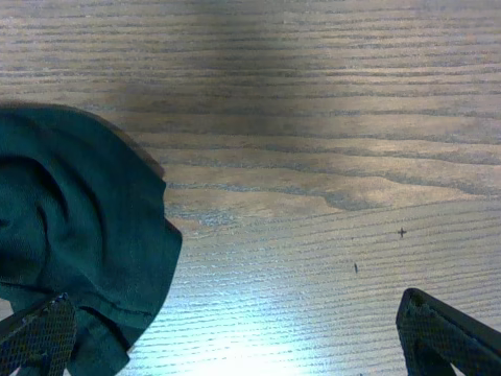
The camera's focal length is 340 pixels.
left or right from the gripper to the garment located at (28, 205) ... left
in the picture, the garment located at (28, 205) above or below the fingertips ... above
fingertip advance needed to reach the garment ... 8cm
